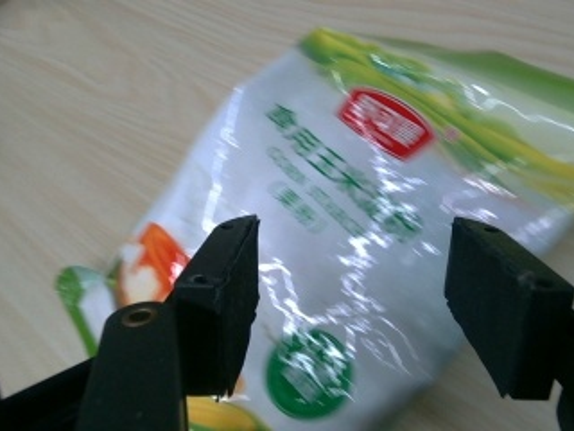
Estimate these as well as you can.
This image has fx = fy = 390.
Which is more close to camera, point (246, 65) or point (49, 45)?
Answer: Going with point (246, 65).
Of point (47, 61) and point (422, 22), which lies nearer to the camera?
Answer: Point (422, 22), by the look of it.
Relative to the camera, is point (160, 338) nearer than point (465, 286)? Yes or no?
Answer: Yes.
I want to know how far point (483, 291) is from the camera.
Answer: Its depth is about 8.0 cm.
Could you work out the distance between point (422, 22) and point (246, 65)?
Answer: About 10.2 cm, straight-line.
